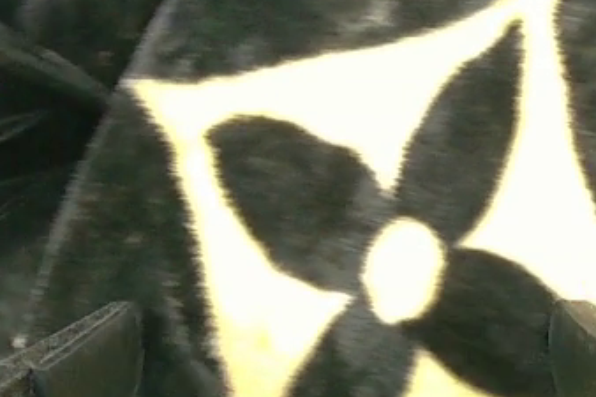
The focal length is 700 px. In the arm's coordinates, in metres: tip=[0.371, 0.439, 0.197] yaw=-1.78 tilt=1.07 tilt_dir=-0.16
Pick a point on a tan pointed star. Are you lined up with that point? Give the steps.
Tan pointed star: at (401, 269)
Spot straight below the gripper: (352, 316)
Gap right in the image ~ 0.012 m
Gap up in the image ~ 0.011 m
Image right, in the arm's axes = (cos(yaw), sin(yaw)) = (cos(-1.78), sin(-1.78)) = (-0.208, -0.978)
Image up, in the arm's axes = (-sin(yaw), cos(yaw)) = (0.978, -0.208)
Move = gap right * image right + gap up * image up = 0.012 * (-0.208, -0.978) + 0.011 * (0.978, -0.208) = (0.008, -0.014) m
Target = tip + move = (0.371, 0.439) + (0.008, -0.014) = (0.379, 0.425) m
Distance to move = sqrt(0.008**2 + (-0.014)**2) = 0.016 m
Lined up (within 0.02 m)? 0.016 < 0.02, so yes
